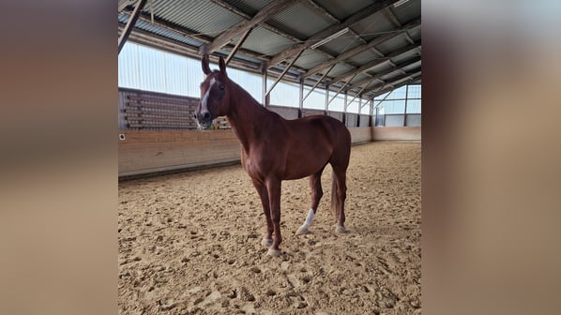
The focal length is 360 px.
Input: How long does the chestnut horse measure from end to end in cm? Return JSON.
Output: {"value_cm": 235}
